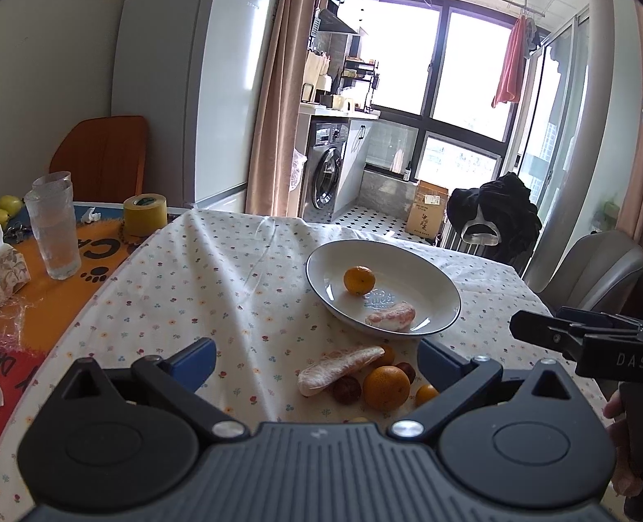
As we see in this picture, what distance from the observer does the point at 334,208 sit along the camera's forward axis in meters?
2.418

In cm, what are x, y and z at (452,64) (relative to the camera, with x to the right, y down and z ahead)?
(118.1, -177.3, 214.0)

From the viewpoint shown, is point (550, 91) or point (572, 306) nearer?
point (572, 306)

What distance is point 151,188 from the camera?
98.6 centimetres

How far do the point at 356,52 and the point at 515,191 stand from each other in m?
2.219

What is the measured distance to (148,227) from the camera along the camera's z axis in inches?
17.75

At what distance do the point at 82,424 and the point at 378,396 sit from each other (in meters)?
0.235

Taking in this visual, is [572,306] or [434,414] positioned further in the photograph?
[572,306]

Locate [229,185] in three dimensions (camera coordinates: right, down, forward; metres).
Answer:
(-0.362, -0.300, 1.140)

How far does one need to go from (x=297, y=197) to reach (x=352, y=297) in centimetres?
140.9

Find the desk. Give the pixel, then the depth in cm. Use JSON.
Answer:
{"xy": [223, 289], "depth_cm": 34.8}

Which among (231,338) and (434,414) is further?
(231,338)

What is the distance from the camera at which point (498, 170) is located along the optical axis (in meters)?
2.402

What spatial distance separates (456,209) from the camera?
1.232m

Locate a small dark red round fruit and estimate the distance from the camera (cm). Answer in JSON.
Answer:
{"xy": [346, 389], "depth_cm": 25.4}

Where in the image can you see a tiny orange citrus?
[426,394]

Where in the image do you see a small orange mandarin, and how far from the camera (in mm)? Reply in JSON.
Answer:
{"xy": [359, 279], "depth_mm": 382}

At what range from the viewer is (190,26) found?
69.4 centimetres

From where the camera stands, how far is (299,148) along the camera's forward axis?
1.620 m

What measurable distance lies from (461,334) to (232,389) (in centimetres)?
29.6

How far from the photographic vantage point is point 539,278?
3.857 feet

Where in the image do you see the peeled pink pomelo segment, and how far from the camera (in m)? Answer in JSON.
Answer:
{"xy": [338, 369], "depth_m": 0.260}
